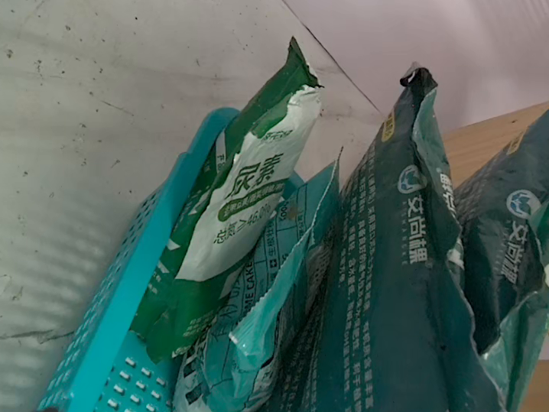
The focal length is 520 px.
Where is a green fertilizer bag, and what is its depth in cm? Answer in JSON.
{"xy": [234, 198], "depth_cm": 29.2}
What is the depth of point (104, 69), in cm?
40.9
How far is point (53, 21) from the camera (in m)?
0.38
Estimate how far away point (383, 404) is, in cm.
21.1
